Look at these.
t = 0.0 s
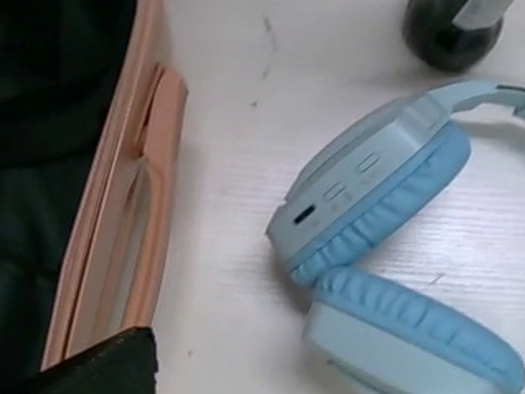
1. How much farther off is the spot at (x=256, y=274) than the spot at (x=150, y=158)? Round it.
~7 cm
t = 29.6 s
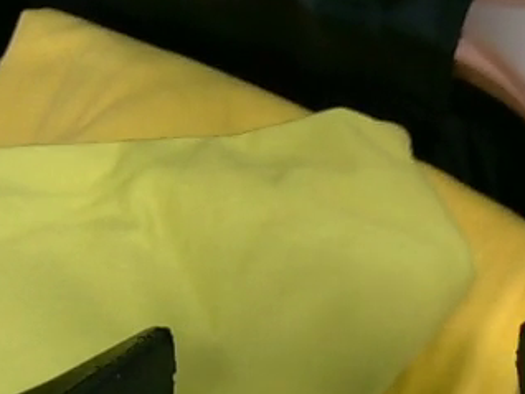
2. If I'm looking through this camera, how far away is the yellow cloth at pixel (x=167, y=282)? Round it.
~22 cm
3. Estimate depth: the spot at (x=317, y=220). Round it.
~21 cm
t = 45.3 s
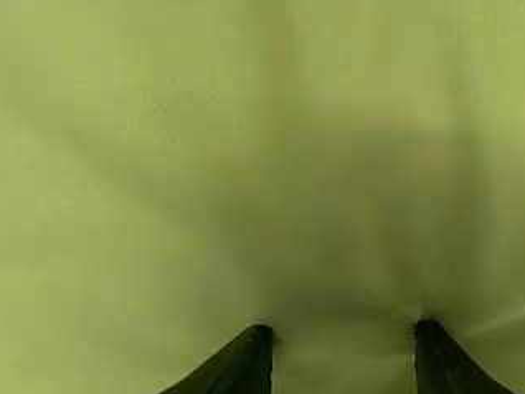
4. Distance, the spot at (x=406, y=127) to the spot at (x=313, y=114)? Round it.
~2 cm
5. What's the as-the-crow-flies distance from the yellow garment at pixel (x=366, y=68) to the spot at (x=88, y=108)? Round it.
~6 cm
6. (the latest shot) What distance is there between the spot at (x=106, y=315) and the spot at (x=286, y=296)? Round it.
~4 cm
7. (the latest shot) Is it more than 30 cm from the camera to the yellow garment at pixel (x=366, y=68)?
Nope
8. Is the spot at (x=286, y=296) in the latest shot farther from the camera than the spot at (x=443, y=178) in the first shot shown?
Nope
